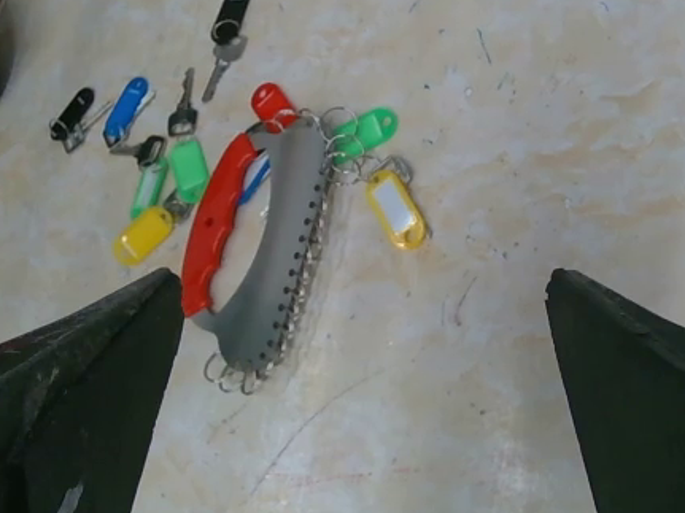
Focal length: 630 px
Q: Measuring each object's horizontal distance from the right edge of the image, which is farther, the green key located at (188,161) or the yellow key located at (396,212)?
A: The green key
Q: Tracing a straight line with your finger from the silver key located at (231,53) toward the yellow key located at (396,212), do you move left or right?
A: Right
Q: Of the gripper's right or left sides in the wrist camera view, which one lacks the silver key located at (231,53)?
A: Right
